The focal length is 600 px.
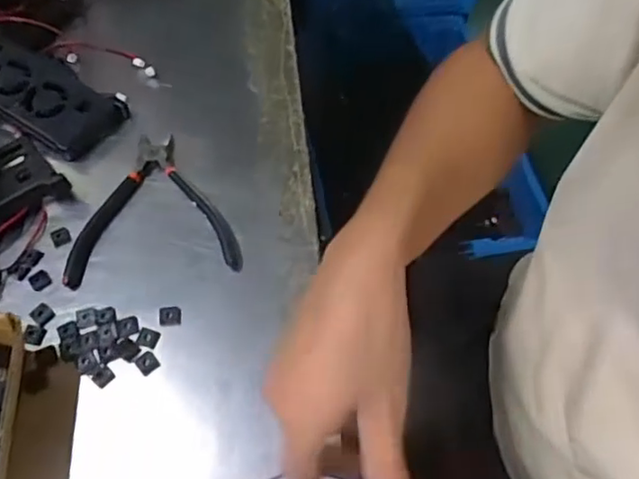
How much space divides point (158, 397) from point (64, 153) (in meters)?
0.225

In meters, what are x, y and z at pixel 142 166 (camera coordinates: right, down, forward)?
(-0.144, -0.060, 0.491)

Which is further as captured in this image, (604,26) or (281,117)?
(281,117)

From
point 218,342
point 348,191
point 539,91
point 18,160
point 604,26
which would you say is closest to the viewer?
point 604,26

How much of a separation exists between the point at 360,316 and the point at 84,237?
262 millimetres

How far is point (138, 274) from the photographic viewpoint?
449 mm

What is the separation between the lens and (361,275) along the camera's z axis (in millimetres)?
308

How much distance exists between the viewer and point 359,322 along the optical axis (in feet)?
1.003

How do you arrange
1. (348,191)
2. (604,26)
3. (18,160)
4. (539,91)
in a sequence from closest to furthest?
(604,26) < (539,91) < (18,160) < (348,191)

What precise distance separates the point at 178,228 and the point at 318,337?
20.4 centimetres

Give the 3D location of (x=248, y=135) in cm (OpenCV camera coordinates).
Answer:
(-5.9, -8.7, 50.5)

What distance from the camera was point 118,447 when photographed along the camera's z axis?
0.395 meters

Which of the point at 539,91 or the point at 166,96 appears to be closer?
the point at 539,91

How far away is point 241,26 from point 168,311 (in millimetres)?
289

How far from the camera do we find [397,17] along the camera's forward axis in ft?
4.181

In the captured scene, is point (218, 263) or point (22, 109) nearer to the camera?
point (218, 263)

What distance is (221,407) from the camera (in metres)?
0.408

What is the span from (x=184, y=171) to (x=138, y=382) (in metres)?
0.174

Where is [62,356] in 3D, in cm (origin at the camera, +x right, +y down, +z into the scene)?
(-17.8, 8.1, 41.9)

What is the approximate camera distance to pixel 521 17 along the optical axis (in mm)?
381

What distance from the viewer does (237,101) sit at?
52.1 centimetres

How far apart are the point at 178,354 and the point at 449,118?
0.794 ft

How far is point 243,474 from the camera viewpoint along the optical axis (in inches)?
15.46
